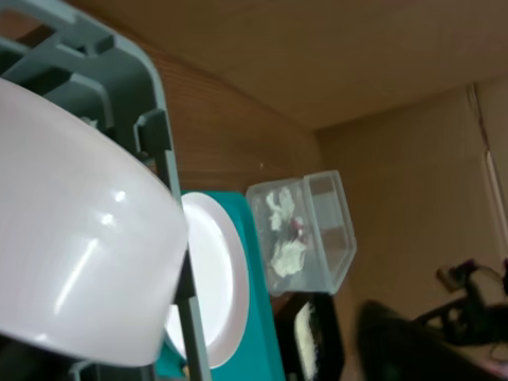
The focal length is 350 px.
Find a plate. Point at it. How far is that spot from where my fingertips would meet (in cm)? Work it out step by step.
Where the fingertips would meet: pixel (216, 313), depth: about 9.5 cm
Plate: pixel (217, 253), depth: about 44.1 cm
Forward = object depth - fingertip depth = 44.1 - 9.5 = 34.6 cm
Right of the fingertips: about -0.3 cm
Down from the fingertips: about 4.6 cm
Total distance = sqrt(forward^2 + right^2 + down^2) = sqrt(34.6^2 + (-0.3)^2 + 4.6^2) = 34.9 cm
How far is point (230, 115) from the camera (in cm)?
58.5
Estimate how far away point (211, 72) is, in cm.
53.9
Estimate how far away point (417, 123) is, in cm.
102.7
